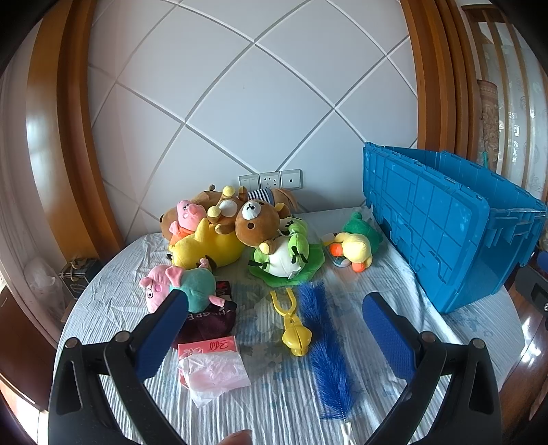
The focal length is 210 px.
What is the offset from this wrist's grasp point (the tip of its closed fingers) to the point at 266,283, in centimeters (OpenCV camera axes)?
(-1.6, 9.8, 39.8)

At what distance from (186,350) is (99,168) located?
2.884ft

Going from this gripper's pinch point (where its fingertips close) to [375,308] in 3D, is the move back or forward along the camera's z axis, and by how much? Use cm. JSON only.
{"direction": "back", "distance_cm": 3.9}

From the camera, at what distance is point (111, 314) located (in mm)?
437

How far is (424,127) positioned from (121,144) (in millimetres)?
1319

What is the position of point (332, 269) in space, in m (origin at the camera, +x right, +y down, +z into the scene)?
(0.163, 0.104, 0.556)

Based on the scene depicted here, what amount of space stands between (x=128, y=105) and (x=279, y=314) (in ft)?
3.02

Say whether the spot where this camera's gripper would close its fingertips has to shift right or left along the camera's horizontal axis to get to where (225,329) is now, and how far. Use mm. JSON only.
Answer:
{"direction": "left", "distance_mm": 99}

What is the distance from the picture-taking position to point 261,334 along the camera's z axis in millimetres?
402

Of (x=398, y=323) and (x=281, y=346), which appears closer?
(x=398, y=323)

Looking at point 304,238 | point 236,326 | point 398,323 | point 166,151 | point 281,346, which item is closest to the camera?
point 398,323

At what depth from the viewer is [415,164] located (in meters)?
0.38

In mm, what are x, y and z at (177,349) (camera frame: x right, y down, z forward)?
(-207, 254, 367)

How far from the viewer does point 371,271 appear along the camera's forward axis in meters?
0.52

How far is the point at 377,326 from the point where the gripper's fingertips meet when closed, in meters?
0.07

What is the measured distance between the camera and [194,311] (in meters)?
0.42

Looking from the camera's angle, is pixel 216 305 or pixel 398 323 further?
pixel 216 305

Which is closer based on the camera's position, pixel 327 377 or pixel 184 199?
pixel 327 377

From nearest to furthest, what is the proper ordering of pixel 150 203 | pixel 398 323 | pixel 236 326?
pixel 398 323, pixel 236 326, pixel 150 203

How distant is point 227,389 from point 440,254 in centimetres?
46.0

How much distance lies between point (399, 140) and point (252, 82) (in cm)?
70.7

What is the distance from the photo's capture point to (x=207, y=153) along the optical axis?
0.75 meters

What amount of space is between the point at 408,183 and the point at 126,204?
105.7 centimetres

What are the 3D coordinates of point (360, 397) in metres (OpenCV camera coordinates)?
(0.148, 0.283, 0.252)

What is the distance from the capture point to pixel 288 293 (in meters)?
0.49

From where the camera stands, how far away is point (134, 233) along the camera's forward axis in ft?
2.83

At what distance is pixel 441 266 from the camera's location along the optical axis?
11.90 inches
